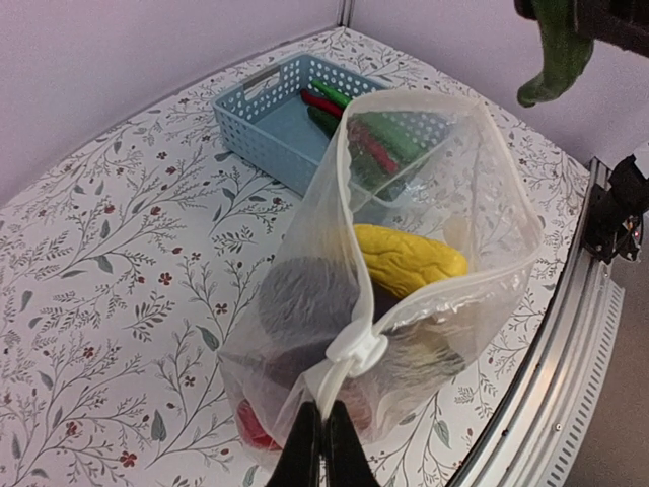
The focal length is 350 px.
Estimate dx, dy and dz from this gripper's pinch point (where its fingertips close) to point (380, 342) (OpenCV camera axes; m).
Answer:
(0.016, -0.023, -0.002)

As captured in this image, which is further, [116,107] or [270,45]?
[270,45]

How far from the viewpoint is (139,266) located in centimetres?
37.9

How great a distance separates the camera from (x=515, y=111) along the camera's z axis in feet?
2.243

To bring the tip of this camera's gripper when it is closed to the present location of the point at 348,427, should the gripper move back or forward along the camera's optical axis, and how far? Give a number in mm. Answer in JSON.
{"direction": "back", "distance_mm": 17}

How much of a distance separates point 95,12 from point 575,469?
0.904 meters

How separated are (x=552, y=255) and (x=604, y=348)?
0.164 meters

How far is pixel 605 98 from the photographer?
51.4 centimetres

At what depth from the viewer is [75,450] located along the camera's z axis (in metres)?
0.251

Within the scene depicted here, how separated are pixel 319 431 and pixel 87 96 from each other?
613 mm

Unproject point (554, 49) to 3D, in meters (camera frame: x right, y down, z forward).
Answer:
(0.075, -0.061, 0.083)

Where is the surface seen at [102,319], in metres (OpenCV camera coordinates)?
(-0.251, 0.092, 0.337)

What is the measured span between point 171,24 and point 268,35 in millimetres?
249

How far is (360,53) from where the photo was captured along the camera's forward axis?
2.329 ft

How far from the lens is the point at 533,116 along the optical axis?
66.0 centimetres

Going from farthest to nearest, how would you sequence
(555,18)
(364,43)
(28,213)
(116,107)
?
(364,43), (116,107), (28,213), (555,18)

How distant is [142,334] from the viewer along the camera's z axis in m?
0.334

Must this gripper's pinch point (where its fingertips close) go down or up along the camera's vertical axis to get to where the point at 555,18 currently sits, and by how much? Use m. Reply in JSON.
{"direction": "up", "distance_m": 0.119}

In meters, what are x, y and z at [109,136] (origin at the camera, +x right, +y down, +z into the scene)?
(-0.364, -0.176, 0.500)

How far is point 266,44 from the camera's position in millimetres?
693

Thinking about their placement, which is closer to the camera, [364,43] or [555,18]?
[555,18]

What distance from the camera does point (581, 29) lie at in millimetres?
69

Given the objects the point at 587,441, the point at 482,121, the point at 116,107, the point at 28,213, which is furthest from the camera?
the point at 116,107

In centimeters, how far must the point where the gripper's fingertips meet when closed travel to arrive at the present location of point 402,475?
27.0

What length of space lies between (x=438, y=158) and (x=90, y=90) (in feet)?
1.811

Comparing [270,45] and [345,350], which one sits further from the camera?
[270,45]

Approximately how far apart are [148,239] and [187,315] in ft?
0.387
